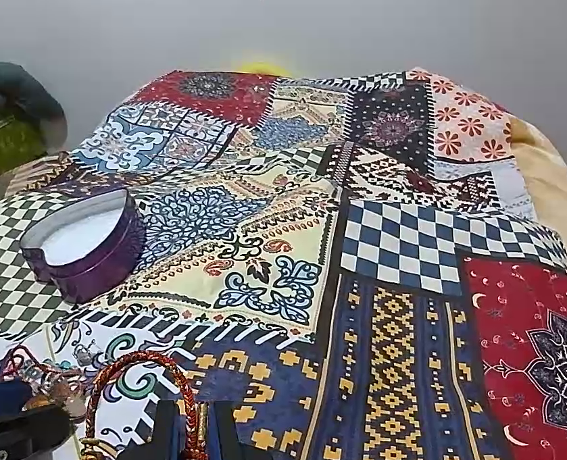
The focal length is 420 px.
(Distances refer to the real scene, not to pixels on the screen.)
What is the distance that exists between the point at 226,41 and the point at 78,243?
1.30 meters

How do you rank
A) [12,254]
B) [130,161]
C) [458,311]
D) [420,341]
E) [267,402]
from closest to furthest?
[267,402] < [420,341] < [458,311] < [12,254] < [130,161]

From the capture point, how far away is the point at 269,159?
43.3cm

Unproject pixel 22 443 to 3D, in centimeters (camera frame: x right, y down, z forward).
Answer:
(-9.3, 7.6, 11.6)

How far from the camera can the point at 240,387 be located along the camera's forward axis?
0.541 ft

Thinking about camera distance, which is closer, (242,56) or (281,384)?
(281,384)

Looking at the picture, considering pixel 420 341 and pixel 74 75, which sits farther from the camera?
pixel 74 75

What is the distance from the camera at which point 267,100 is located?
29.03 inches

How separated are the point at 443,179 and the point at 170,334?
18.93 inches

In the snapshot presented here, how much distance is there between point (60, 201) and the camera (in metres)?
0.39

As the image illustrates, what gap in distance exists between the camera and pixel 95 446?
0.13 metres

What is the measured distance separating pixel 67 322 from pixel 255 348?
0.359 ft

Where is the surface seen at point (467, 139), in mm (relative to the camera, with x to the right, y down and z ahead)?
(283, -146, 586)

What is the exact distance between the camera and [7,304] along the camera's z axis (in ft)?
0.89

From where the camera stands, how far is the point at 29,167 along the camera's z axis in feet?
3.52

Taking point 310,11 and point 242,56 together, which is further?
point 242,56

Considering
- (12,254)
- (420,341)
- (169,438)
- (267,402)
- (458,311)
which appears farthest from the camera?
(12,254)

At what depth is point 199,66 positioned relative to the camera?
145.6 centimetres

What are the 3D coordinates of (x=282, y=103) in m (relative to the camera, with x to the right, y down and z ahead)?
(0.007, -0.228, 0.734)

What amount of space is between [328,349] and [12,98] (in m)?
1.75

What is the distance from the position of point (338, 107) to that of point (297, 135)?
117 mm

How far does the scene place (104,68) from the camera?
1495 millimetres

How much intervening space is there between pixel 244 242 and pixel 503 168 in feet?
1.44
